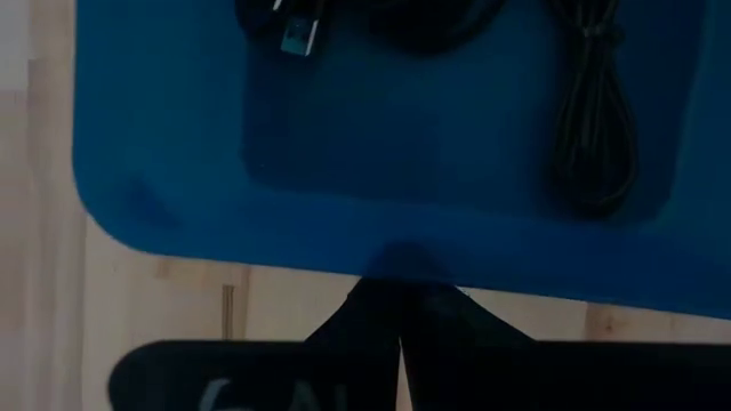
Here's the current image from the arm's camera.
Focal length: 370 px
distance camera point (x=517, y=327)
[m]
Somewhere near 0.154 m.

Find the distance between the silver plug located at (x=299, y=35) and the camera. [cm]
Estimated at 14.0 cm.

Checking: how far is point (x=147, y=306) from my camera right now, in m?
It's 0.156 m away.

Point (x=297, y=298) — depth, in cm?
The camera is 15.4 cm from point (x=297, y=298).

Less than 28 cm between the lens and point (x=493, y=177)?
yep

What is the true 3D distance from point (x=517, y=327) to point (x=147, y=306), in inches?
Best guess: 6.2 in.

